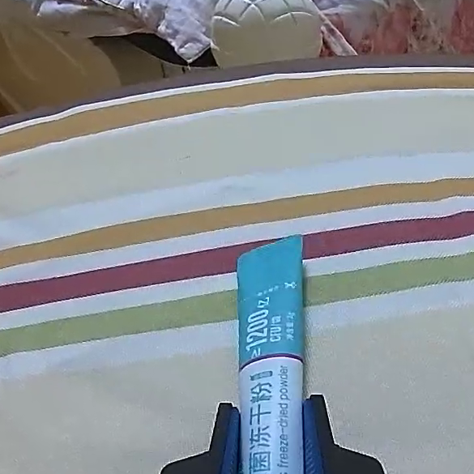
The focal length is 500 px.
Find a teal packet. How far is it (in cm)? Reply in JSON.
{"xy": [271, 367], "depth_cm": 12.5}
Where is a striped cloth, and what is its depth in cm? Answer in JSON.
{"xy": [19, 399], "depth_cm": 13.3}
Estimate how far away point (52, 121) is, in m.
0.236
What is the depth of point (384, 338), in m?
0.143
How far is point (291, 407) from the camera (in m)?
0.116
